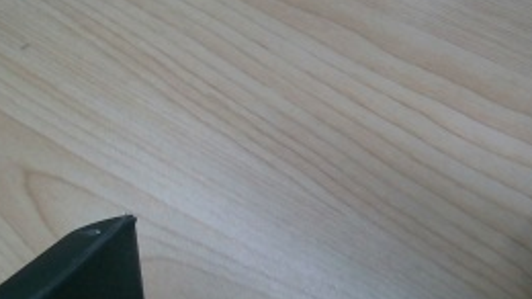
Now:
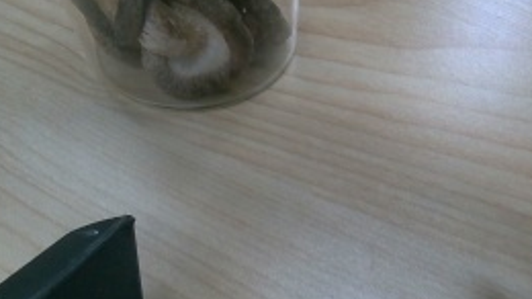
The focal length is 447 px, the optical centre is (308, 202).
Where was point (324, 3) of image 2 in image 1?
out of view
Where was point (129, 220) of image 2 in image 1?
on the gripper
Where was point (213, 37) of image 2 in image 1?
out of view
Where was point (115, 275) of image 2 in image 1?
on the gripper
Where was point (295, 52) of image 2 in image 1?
out of view
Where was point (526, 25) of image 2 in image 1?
out of view
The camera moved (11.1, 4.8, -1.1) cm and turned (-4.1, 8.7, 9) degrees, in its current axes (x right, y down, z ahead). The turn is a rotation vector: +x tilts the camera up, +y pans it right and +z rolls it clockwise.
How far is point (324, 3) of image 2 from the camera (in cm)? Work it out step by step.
Same point in image 1: out of view, so can't triangulate
Estimated depth ≈ 15.3 cm
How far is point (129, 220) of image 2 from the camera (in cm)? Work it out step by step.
Same point in image 1: it moves with the camera, so can't triangulate
Estimated depth ≈ 8.0 cm
